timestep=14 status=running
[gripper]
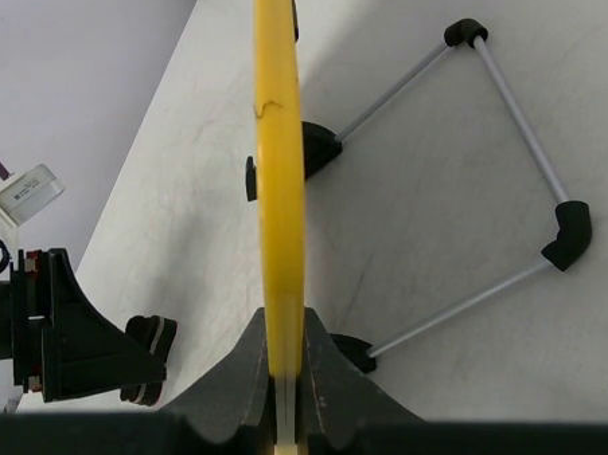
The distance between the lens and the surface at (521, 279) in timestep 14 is 8 inches.
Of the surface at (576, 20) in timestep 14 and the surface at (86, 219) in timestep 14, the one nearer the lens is the surface at (576, 20) in timestep 14.
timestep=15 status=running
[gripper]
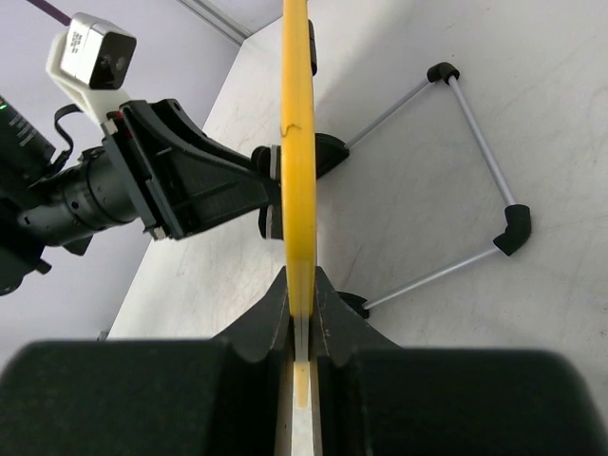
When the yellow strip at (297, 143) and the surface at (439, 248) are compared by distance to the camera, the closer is the yellow strip at (297, 143).
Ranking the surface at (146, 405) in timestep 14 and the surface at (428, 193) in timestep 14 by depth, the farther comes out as the surface at (146, 405) in timestep 14.
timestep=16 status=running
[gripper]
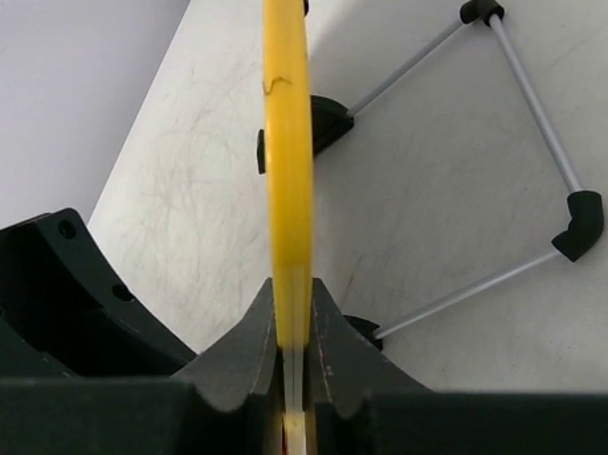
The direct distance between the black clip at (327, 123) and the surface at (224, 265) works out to 6 inches.
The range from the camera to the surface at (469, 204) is 9 inches.
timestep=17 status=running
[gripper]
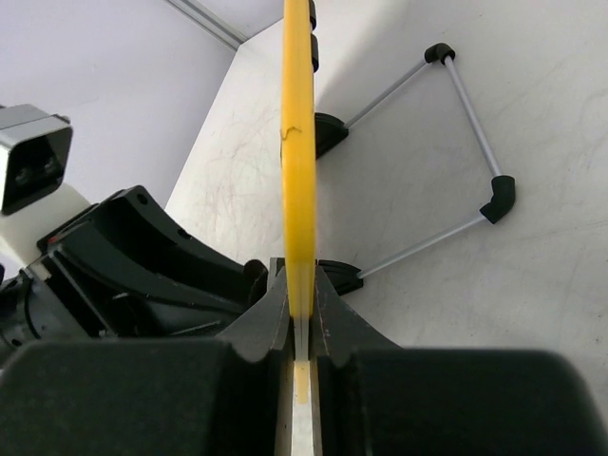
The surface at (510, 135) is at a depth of 8 inches.
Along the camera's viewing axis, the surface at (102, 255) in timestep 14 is 27 inches out.
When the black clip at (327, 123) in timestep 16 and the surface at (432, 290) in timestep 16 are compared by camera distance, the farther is the black clip at (327, 123) in timestep 16.
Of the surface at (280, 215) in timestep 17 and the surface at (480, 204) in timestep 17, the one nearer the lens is the surface at (480, 204) in timestep 17.
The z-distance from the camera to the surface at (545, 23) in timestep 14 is 10 inches.
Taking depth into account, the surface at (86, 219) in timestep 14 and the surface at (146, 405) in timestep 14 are 18 inches apart.
